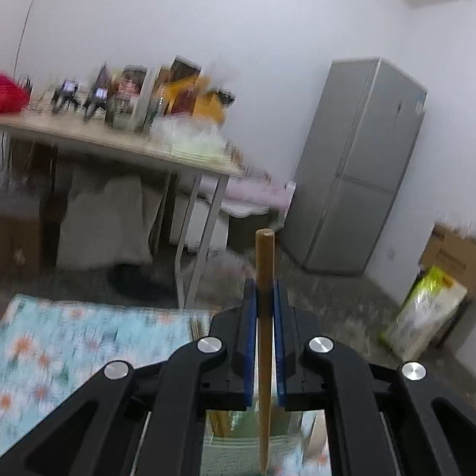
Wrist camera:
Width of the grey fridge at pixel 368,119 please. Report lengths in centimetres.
It's about 82.7 cm across.
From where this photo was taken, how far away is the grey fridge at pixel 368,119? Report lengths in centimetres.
I'd estimate 189.0 cm.
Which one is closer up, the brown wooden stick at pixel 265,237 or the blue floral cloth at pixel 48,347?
It's the brown wooden stick.
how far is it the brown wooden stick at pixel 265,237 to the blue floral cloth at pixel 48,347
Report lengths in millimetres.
~457 mm
